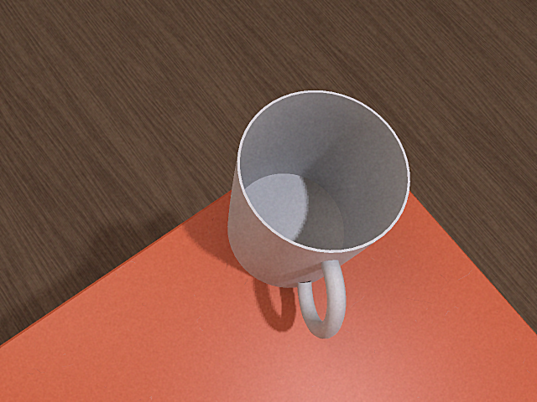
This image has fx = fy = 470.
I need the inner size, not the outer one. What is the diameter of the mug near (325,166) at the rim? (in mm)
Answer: 91
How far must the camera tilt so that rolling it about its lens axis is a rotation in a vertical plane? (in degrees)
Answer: 69
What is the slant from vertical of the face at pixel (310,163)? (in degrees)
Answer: 1
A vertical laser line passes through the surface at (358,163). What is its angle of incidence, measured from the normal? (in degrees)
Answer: 90
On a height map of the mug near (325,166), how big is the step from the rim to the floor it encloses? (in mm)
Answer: 114
